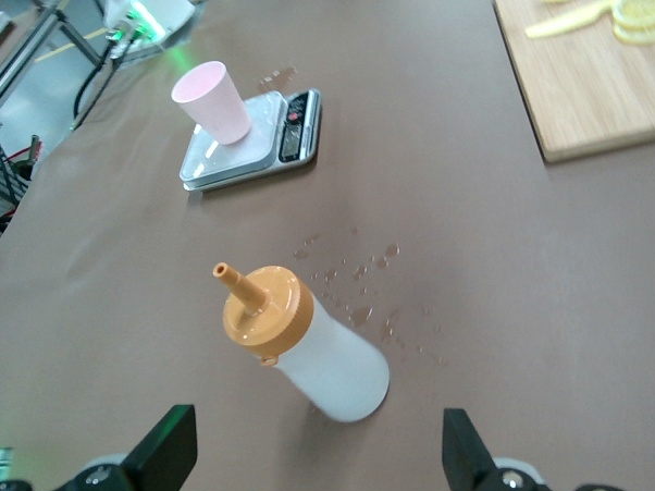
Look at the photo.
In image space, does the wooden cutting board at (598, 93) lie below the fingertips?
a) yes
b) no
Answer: b)
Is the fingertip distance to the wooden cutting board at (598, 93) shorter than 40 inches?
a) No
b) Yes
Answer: b)
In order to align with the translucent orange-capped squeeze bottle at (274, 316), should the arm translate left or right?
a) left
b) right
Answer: a)
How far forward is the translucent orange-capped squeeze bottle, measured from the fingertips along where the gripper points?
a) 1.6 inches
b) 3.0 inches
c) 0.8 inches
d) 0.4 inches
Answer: b)
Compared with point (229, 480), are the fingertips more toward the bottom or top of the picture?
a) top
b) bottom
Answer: a)
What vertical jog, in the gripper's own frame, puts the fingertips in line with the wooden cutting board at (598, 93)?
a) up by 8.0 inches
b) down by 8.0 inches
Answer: a)
